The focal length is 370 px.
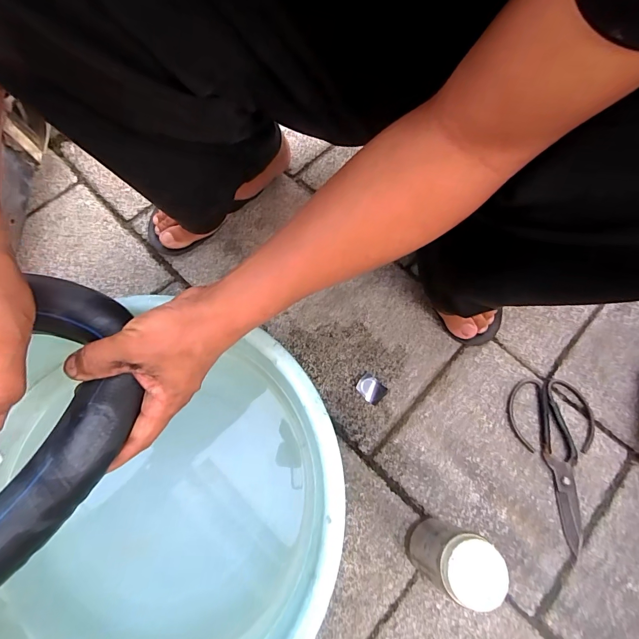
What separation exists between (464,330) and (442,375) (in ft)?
0.224

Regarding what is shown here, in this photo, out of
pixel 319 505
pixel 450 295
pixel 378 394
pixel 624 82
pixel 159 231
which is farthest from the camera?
pixel 159 231

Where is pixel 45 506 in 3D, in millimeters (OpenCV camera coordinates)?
(-202, 138, 276)

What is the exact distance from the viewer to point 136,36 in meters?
0.225

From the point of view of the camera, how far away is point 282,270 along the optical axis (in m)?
0.302

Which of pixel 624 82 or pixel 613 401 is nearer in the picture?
pixel 624 82

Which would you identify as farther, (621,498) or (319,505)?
(621,498)

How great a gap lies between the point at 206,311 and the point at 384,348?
296 millimetres

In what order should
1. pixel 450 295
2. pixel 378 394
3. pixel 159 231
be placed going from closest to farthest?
pixel 450 295
pixel 378 394
pixel 159 231

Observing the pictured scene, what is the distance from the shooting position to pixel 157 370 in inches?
11.72

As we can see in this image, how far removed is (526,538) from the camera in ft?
1.466

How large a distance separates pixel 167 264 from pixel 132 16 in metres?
0.390

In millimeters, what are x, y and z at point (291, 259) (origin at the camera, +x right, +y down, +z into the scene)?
(-22, -48, 299)

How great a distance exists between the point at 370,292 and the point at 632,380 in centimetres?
37.2

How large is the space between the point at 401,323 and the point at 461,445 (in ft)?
0.590

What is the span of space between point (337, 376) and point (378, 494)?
156 millimetres

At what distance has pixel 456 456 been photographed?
479mm

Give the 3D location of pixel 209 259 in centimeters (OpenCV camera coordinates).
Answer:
(-17.0, -9.3, 57.7)

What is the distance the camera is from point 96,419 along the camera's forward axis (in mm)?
292

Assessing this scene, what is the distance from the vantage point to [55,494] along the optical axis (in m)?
0.279

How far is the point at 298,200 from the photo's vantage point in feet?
2.042

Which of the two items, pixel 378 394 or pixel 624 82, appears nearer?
pixel 624 82

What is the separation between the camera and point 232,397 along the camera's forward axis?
0.535 metres
